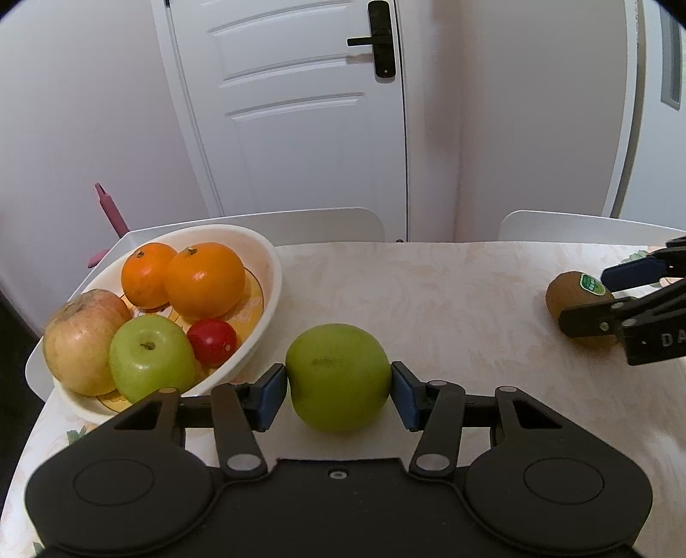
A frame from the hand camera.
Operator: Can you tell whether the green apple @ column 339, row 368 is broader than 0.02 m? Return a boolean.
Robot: true
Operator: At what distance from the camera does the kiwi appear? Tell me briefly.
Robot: Somewhere near 0.173 m.
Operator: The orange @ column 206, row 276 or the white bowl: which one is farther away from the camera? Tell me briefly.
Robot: Looks like the white bowl.
